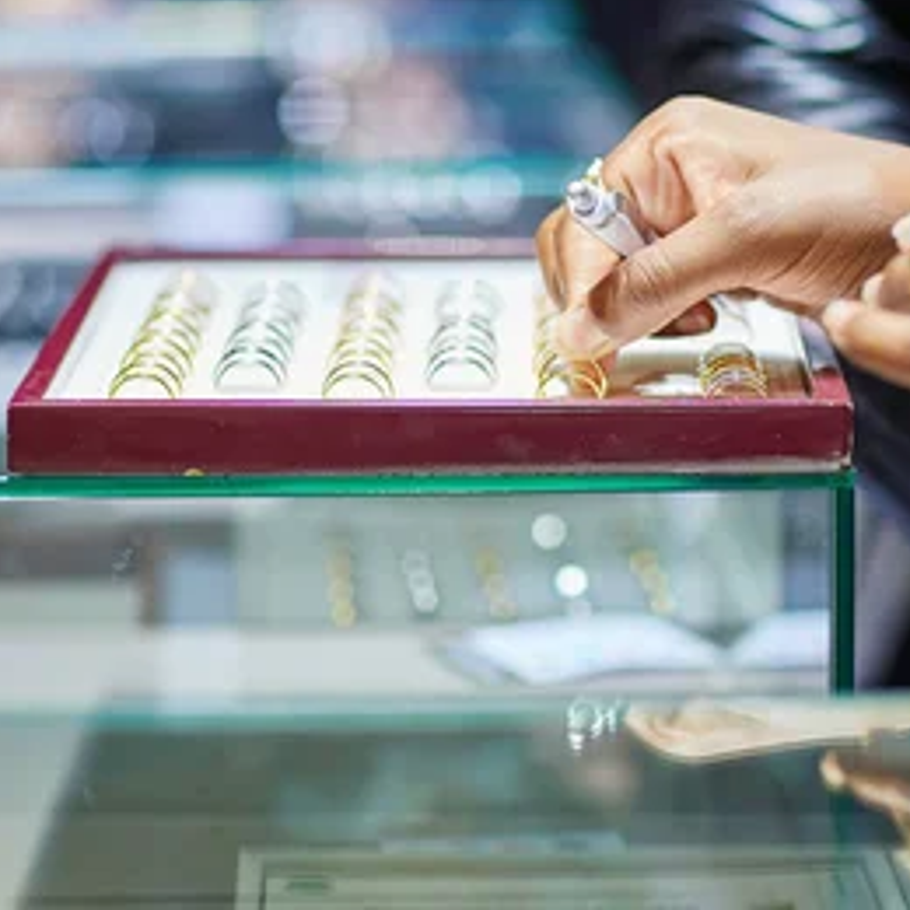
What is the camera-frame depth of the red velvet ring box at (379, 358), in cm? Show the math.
Opposite edges: (9, 406), (849, 395)
True size parallel to the image plane ~ 29.7 cm
Apparent size = sqrt((849 - 9)**2 + (406 - 395)**2) = 840 px
Focal length ~ 2660 px
Distance from the camera = focal length * true size / apparent size = 2660 * 29.7 / 840 = 94.0 cm
